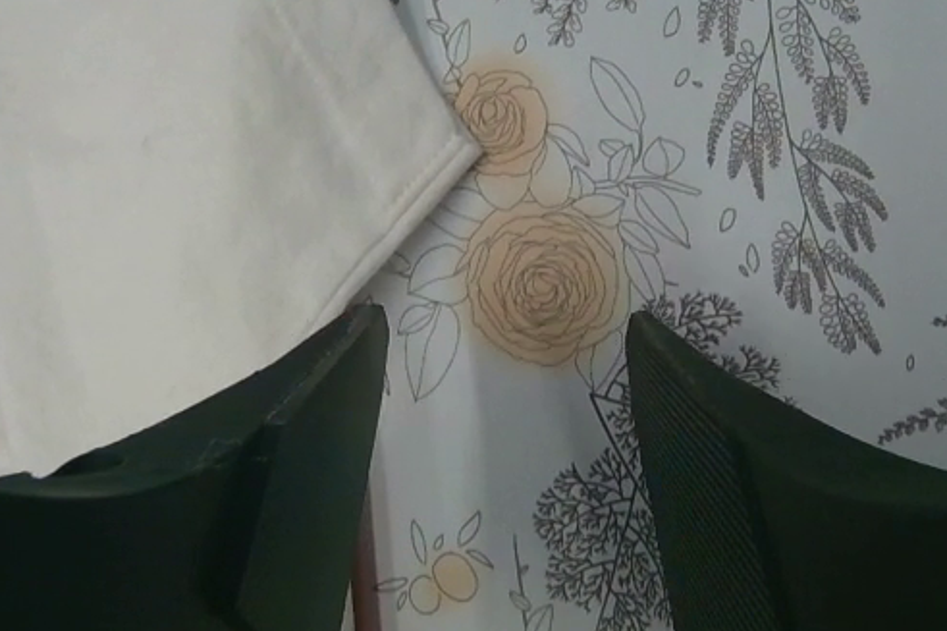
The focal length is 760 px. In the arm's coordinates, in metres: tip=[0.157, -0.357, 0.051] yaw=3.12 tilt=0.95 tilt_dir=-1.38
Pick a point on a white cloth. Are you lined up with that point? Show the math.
White cloth: pixel (182, 128)
Where the gripper would land, going straight down: (543, 312)
Offset right in the picture ≈ -0.088 m
Offset up in the picture ≈ 0.045 m
Picture right, in the arm's axes = (cos(yaw), sin(yaw)) = (cos(3.12), sin(3.12)) = (-1.000, 0.022)
Picture up, in the arm's axes = (-sin(yaw), cos(yaw)) = (-0.022, -1.000)
Move = offset right · picture right + offset up · picture up = -0.088 · (-1.000, 0.022) + 0.045 · (-0.022, -1.000) = (0.087, -0.047) m
Target = tip + move = (0.157, -0.357) + (0.087, -0.047) = (0.244, -0.404) m
Length of the move = √(0.087² + (-0.047)²) = 0.099 m
Lined up (within 0.02 m)? 0.099 ≥ 0.02, so no
